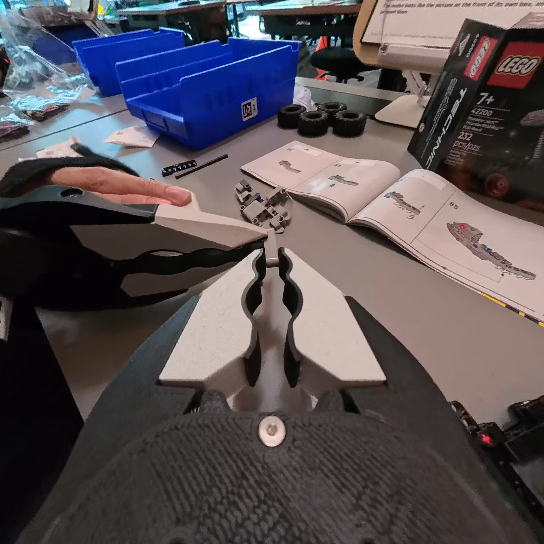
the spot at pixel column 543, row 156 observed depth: 8.9 in
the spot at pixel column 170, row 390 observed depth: 2.4 in
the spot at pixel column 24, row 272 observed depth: 5.0 in
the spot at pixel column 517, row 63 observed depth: 8.0 in
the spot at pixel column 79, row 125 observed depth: 21.1 in
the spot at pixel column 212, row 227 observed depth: 5.2 in
